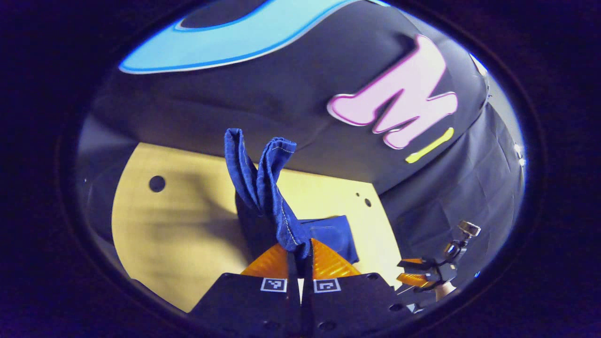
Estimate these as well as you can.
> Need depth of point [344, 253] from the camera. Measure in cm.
approximately 41.8 centimetres
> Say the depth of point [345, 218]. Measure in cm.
approximately 53.3 centimetres
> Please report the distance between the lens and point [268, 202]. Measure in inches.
approximately 4.3 inches
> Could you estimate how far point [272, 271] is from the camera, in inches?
approximately 2.9 inches
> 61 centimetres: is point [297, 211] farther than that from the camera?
no
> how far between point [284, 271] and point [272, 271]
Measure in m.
approximately 0.008 metres
